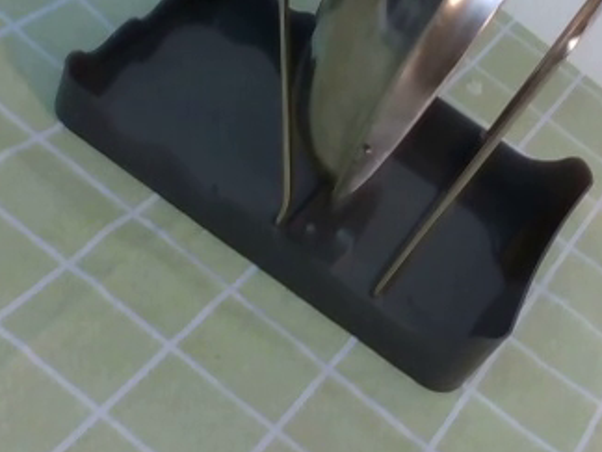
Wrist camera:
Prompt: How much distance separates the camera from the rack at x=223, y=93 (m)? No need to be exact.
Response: 0.50m

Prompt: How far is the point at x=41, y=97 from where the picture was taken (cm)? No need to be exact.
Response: 46cm

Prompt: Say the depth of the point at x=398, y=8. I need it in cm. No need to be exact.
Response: 34cm

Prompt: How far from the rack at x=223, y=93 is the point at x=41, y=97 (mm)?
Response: 83mm

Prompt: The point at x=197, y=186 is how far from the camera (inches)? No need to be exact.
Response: 17in

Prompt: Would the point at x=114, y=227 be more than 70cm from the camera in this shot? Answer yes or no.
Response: No

